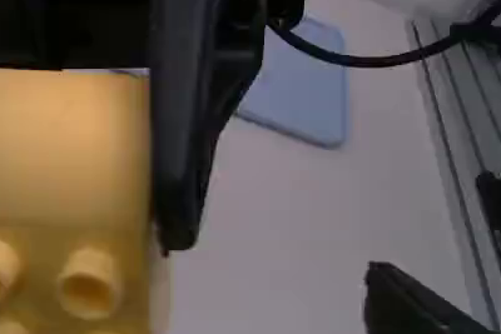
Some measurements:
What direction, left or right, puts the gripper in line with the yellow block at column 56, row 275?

left

